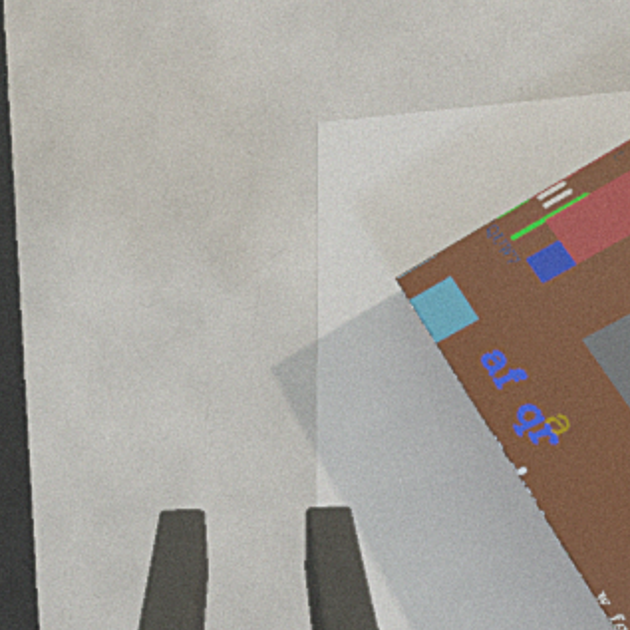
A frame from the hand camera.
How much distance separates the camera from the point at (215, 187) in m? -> Approx. 0.246 meters
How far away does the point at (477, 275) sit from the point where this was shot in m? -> Approx. 0.187 meters
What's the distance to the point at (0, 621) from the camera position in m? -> Approx. 1.234 meters
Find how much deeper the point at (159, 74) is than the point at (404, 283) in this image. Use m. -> Approx. 0.063 meters
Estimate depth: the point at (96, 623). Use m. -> Approx. 0.245 meters
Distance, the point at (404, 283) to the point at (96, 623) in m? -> Approx. 0.189 meters
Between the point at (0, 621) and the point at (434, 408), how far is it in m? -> Approx. 1.379 meters
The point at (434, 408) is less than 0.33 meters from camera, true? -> Yes
